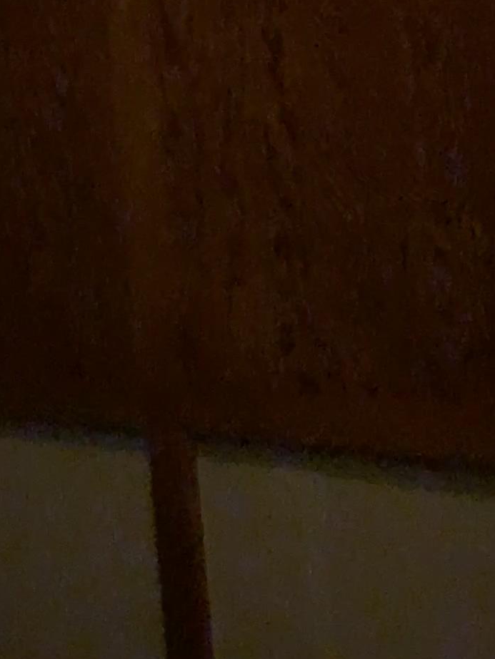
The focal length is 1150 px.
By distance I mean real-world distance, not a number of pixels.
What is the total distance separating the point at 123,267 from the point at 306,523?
0.64 meters

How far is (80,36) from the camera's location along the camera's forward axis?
237 centimetres

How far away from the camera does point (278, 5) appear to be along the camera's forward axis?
2.07 meters

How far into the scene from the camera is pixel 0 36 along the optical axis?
98.6 inches

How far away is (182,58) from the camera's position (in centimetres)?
222

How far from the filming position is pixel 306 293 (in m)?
2.16

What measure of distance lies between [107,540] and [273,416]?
601 millimetres

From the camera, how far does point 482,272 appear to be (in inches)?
76.4

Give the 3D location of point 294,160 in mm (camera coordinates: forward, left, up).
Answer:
(2114, -88, 313)

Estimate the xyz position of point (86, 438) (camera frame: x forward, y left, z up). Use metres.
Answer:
(2.60, 0.36, -0.24)

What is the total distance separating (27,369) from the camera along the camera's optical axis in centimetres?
265

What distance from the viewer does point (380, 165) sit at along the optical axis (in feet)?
6.61

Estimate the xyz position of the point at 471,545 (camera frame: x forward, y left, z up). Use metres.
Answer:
(2.07, -0.39, -0.38)

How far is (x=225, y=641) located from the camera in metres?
2.46
